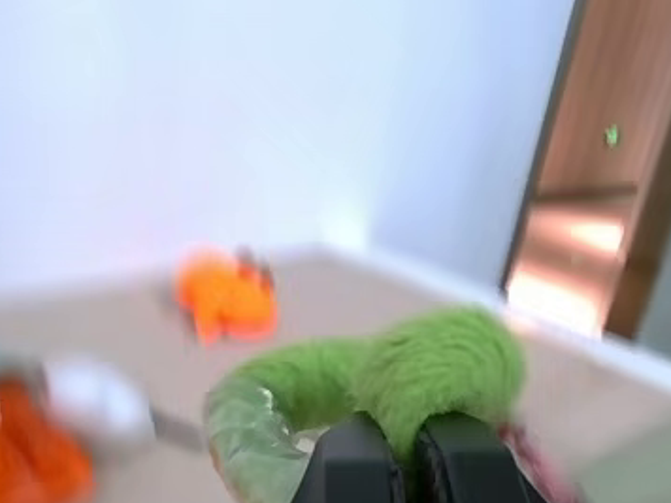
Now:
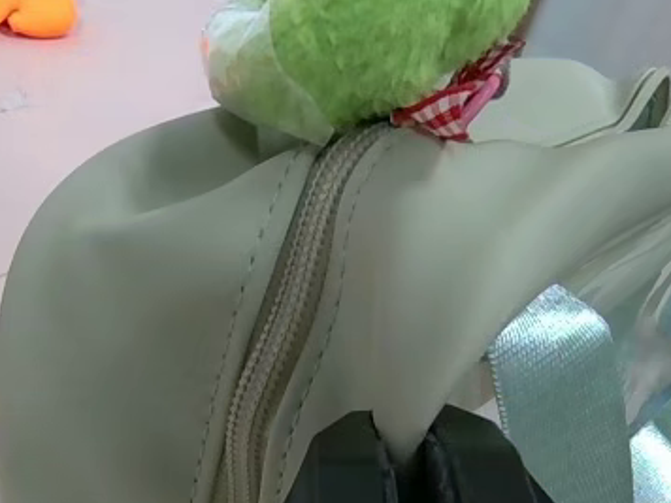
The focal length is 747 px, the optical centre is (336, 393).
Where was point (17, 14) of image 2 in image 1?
[232, 325]
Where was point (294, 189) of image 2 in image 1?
out of view
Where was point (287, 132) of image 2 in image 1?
out of view
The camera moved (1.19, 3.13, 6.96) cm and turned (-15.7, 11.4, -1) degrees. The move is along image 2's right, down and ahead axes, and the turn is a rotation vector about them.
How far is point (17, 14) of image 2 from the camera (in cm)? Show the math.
Match in image 1: (232, 325)
Lens distortion: too large to triangulate
Depth by eye ≈ 50.8 cm
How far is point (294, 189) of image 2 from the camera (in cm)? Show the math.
Match in image 1: out of view, so can't triangulate
Depth by eye ≈ 11.0 cm
